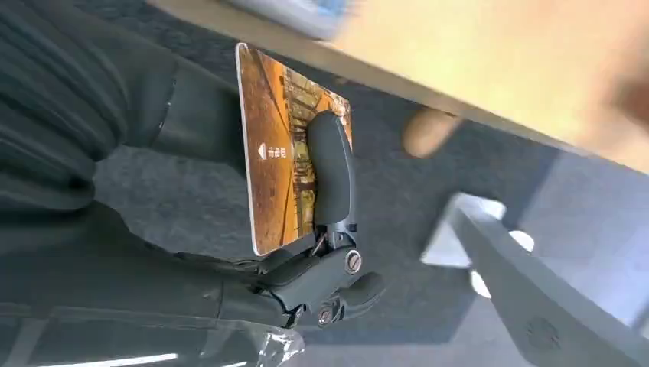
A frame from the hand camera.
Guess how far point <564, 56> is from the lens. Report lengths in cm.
Around 25.5 cm.
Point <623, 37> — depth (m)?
The camera is 0.266 m from point <623, 37>.
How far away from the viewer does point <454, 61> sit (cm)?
That's 22.5 cm.
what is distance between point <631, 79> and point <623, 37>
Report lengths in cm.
Somewhere around 4.7 cm.
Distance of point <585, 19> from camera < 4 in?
No.
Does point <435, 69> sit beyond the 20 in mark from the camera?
No.
